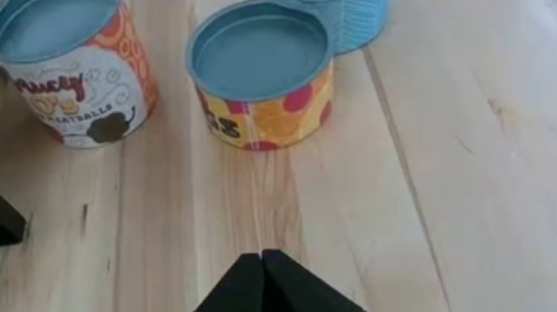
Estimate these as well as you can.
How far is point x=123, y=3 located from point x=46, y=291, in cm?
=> Around 12.6 cm
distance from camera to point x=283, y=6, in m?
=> Around 0.230 m
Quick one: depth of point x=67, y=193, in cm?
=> Around 21.7 cm
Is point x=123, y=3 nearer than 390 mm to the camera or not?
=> Yes
